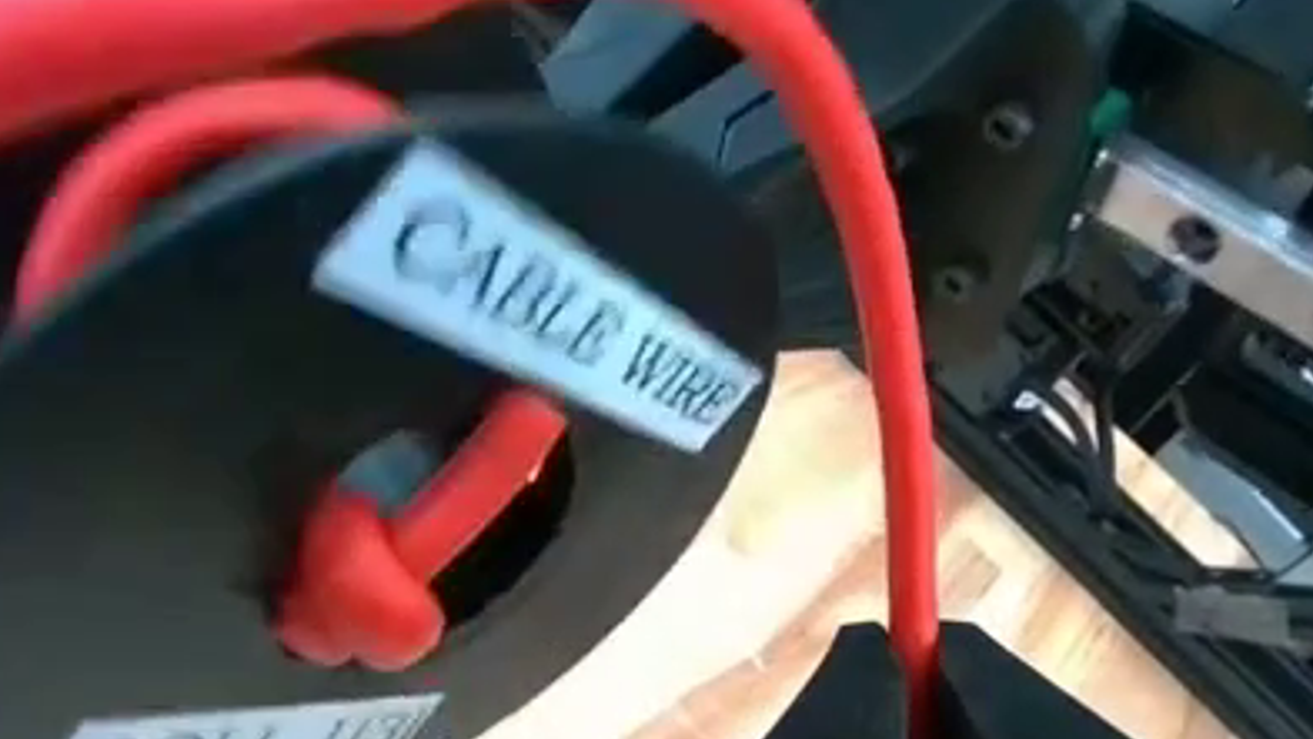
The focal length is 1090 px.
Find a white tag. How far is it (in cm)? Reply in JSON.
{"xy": [449, 259], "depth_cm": 6.4}
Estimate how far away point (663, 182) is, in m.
0.072
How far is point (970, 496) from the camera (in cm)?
52.7
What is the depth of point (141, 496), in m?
0.060
